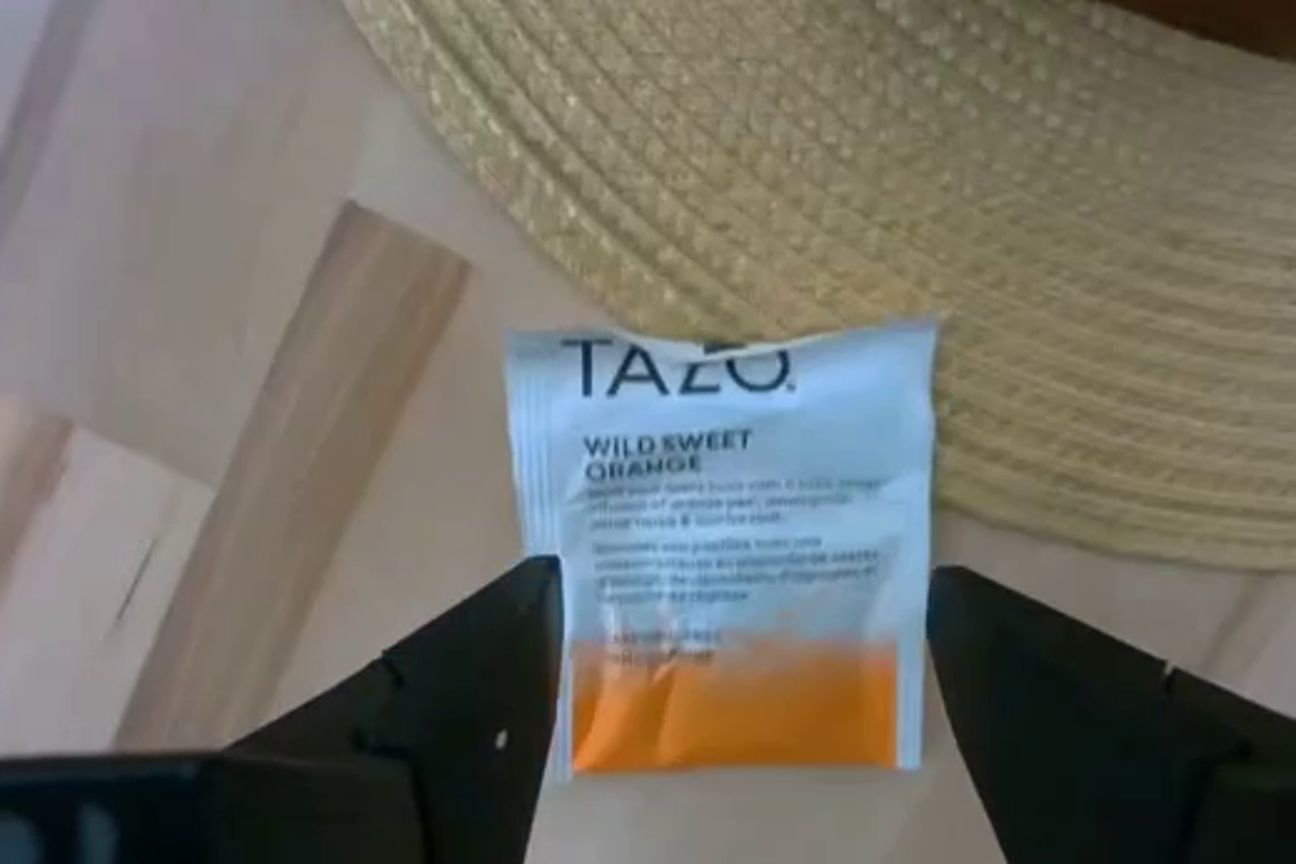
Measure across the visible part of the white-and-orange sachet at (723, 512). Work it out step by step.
True span ≈ 7.0 cm
Edges: (721, 351), (727, 767)
Span in pixels = √((727 - 721)² + (767 - 351)²) = 416 px
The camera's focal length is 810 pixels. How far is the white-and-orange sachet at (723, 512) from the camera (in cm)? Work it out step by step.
Distance from the camera = focal length · true span / span in pixels = 810 · 7.0 / 416 = 13.6 cm
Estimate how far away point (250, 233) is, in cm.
12.3
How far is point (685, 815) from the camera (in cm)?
14.3
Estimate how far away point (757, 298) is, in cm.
12.5
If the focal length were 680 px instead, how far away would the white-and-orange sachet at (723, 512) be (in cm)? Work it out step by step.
Distance from the camera = focal length · true span / span in pixels = 680 · 7.0 / 416 = 11.4 cm
